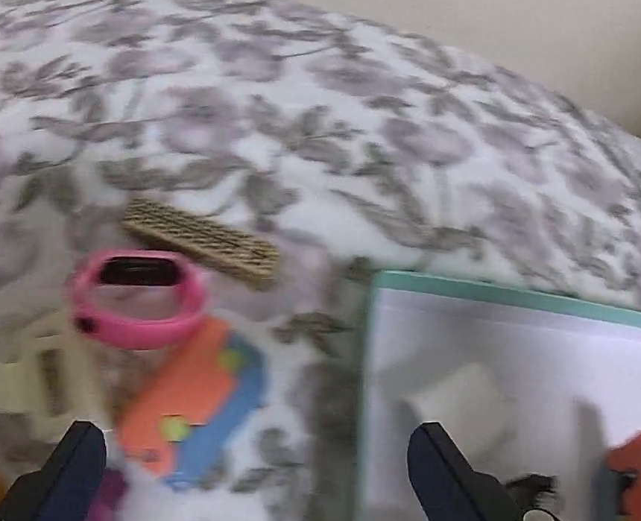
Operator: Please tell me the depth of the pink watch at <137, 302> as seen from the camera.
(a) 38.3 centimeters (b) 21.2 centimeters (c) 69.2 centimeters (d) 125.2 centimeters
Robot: (b)
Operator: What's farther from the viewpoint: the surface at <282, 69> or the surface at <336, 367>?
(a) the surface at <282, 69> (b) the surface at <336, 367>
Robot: (a)
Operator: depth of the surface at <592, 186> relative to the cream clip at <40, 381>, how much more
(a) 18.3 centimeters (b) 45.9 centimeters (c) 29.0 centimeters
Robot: (a)
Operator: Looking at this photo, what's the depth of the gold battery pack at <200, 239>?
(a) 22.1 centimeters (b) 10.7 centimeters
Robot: (a)
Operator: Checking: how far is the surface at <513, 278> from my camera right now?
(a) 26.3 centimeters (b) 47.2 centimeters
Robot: (a)
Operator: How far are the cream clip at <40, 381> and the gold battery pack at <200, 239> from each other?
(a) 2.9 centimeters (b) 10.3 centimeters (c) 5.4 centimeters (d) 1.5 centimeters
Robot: (b)
